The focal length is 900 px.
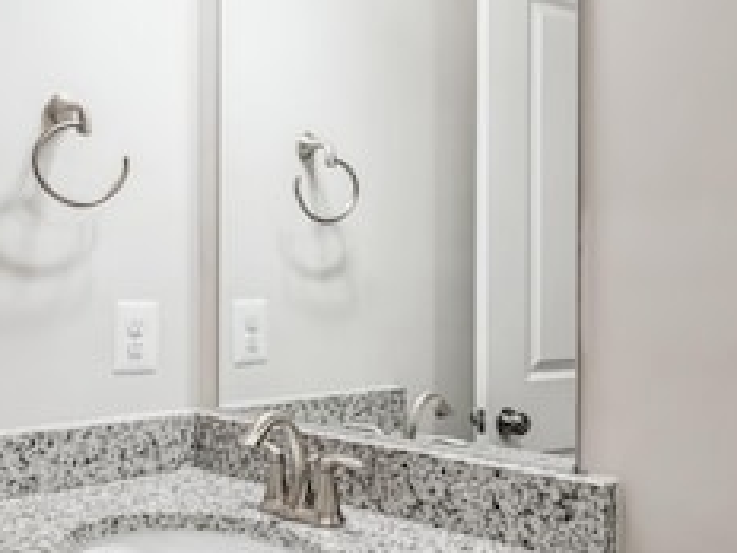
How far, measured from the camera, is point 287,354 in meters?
1.50

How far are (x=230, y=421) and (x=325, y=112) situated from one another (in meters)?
0.53

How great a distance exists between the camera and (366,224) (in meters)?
1.41

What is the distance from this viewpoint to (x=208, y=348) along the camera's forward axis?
5.12 ft

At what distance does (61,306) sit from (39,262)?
0.08 meters

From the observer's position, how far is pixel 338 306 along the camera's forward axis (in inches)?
56.4

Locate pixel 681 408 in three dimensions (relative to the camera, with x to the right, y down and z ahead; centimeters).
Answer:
(34, 15, 103)

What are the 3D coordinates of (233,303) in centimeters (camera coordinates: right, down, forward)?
(-24, 5, 153)

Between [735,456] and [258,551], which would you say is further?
[258,551]

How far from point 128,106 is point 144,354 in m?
0.41

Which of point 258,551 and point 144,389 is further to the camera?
point 144,389

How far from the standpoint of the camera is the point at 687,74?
1037 millimetres

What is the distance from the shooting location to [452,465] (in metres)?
1.20

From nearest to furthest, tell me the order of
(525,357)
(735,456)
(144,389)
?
(735,456) < (525,357) < (144,389)

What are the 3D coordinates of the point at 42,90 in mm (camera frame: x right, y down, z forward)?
(-504, -285, 1352)

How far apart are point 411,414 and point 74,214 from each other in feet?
2.01

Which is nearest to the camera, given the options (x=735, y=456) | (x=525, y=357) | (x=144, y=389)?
(x=735, y=456)

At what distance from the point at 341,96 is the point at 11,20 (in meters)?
0.52

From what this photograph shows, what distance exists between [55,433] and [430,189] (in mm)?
680

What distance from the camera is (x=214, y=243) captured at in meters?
1.56

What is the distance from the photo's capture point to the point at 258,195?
1.51 metres

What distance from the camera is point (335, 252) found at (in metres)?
1.44

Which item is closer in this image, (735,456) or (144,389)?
(735,456)
